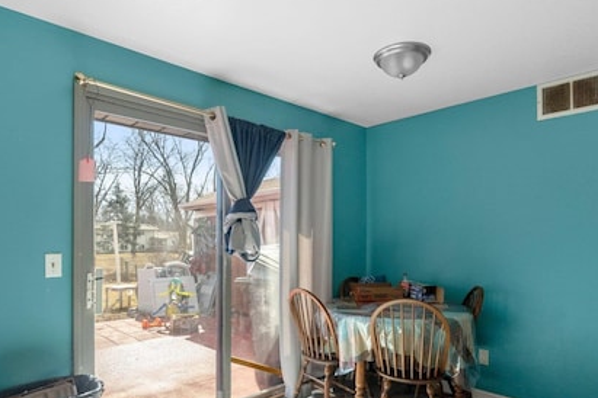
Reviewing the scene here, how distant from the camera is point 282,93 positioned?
3.14 metres

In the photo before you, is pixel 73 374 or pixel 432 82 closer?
pixel 73 374

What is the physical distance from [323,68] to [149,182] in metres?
1.34

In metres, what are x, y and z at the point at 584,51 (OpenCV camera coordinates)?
(1.69, -0.86, 2.47)

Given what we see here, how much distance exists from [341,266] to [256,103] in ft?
5.21

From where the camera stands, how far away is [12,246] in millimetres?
1902

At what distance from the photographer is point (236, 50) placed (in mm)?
2449

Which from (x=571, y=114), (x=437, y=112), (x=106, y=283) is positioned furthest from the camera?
(x=437, y=112)

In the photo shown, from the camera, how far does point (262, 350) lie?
3037 millimetres

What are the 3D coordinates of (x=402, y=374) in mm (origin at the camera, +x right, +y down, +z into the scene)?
(624, 1064, 2301)

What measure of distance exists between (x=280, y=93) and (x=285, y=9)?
3.60 feet

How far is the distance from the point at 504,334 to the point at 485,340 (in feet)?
0.50

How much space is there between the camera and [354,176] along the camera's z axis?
12.6 ft

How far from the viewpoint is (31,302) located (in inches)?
75.8

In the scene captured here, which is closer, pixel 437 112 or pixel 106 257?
pixel 106 257

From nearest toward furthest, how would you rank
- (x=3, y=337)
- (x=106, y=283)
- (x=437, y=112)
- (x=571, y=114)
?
(x=3, y=337) < (x=106, y=283) < (x=571, y=114) < (x=437, y=112)

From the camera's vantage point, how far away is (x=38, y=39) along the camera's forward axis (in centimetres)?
210

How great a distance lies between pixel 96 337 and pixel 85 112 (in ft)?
4.08

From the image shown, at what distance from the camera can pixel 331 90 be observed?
308 centimetres

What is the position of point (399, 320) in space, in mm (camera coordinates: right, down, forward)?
(607, 741, 2339)

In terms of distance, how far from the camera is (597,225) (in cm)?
260

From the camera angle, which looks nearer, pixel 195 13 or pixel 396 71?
pixel 195 13

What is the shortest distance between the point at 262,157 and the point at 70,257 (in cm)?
140
